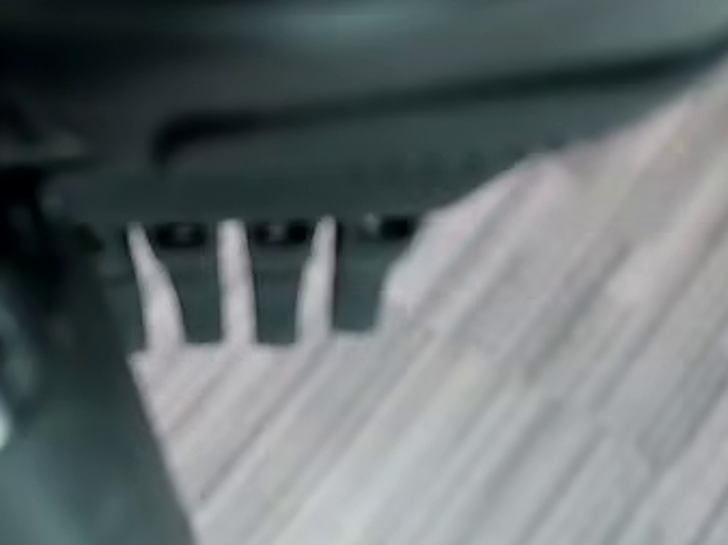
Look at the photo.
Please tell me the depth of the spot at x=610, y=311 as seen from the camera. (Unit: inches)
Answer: 27.5 in
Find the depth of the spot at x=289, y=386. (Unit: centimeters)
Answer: 69.0 cm
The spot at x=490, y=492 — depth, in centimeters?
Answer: 62.2 cm
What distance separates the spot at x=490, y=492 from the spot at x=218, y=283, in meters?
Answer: 0.559 m
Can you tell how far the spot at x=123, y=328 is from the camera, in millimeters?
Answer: 126 mm
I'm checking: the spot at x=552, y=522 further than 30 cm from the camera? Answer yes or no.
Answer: yes
